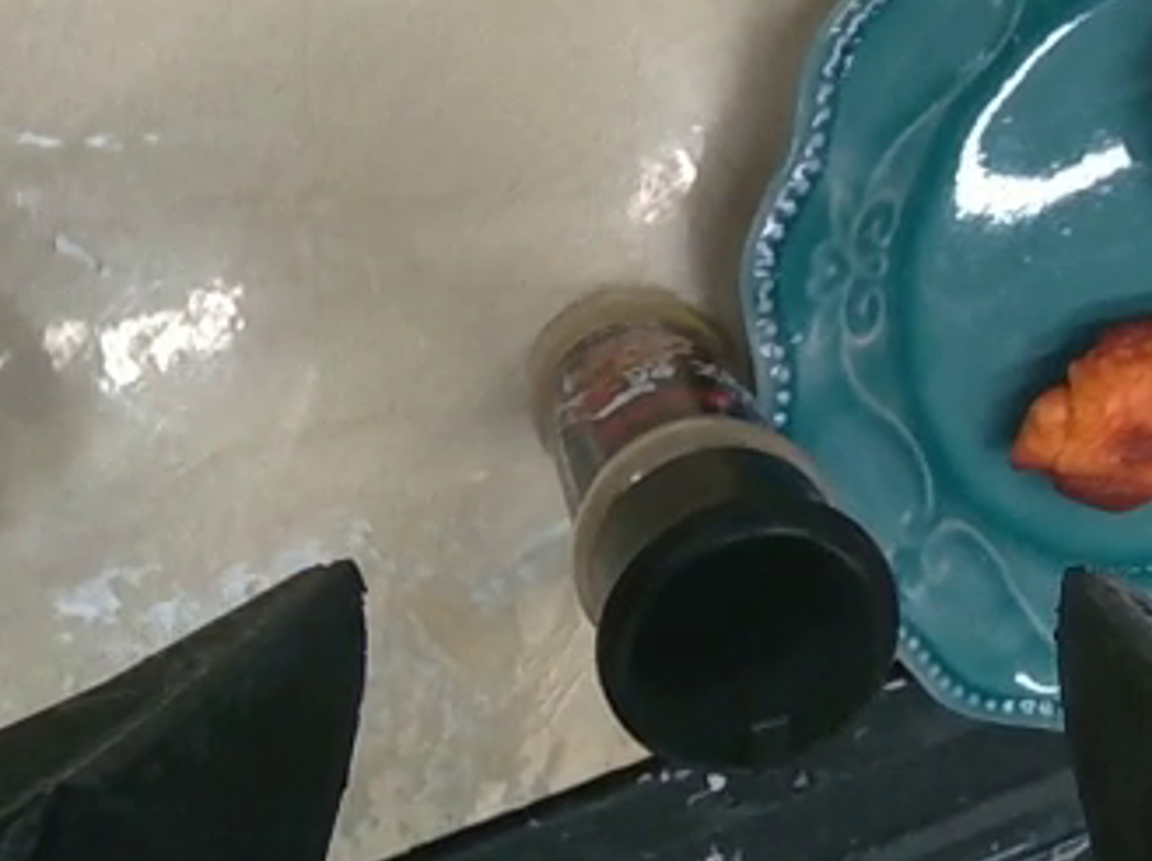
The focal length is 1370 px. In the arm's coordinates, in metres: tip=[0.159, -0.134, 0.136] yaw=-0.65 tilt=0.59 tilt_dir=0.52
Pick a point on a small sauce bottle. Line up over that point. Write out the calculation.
Small sauce bottle: at (740, 603)
Going straight down, the gripper lands at: (635, 440)
Offset right in the image ≈ 0.009 m
Offset up in the image ≈ -0.014 m
Image right, in the arm's axes = (cos(yaw), sin(yaw)) = (cos(-0.65), sin(-0.65)) = (0.796, -0.605)
Image up, in the arm's axes = (-sin(yaw), cos(yaw)) = (0.605, 0.796)
Move = offset right × image right + offset up × image up = 0.009 × (0.796, -0.605) + (-0.014) × (0.605, 0.796) = (-0.001, -0.017) m
Target = tip + move = (0.159, -0.134) + (-0.001, -0.017) = (0.158, -0.151) m
Distance to move = √((-0.001)² + (-0.017)²) = 0.017 m
Lined up already (within 0.02 m)? 0.017 < 0.02, so yes
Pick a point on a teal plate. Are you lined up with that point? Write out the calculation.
Teal plate: at (982, 201)
Going straight down, the gripper lands at: (635, 440)
Offset right in the image ≈ 0.081 m
Offset up in the image ≈ 0.018 m
Image right, in the arm's axes = (cos(yaw), sin(yaw)) = (cos(-0.65), sin(-0.65)) = (0.796, -0.605)
Image up, in the arm's axes = (-sin(yaw), cos(yaw)) = (0.605, 0.796)
Move = offset right × image right + offset up × image up = 0.081 × (0.796, -0.605) + 0.018 × (0.605, 0.796) = (0.075, -0.035) m
Target = tip + move = (0.159, -0.134) + (0.075, -0.035) = (0.234, -0.169) m
Distance to move = √(0.075² + (-0.035)²) = 0.083 m
Lined up (within 0.02 m)? 0.083 ≥ 0.02, so no
